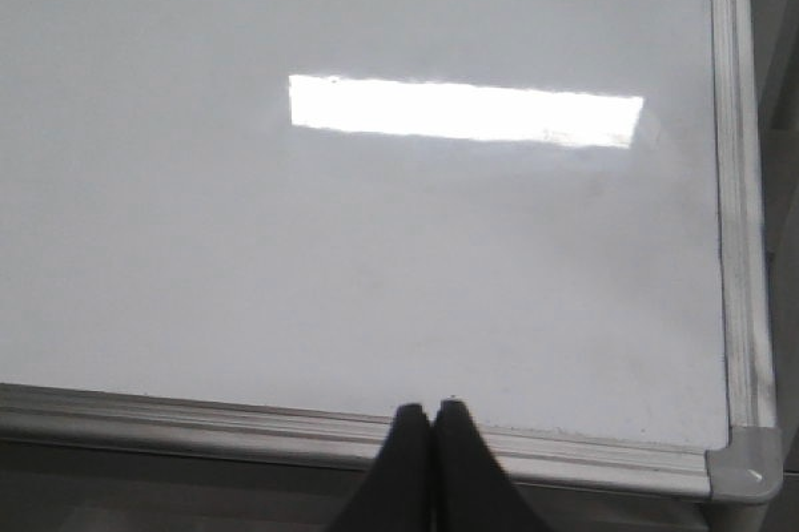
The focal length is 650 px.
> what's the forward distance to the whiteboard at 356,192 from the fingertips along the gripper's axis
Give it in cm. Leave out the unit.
19
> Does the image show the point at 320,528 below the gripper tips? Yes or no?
Yes.
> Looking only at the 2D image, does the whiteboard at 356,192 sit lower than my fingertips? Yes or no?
No.
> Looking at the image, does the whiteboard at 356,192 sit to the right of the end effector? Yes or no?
No.
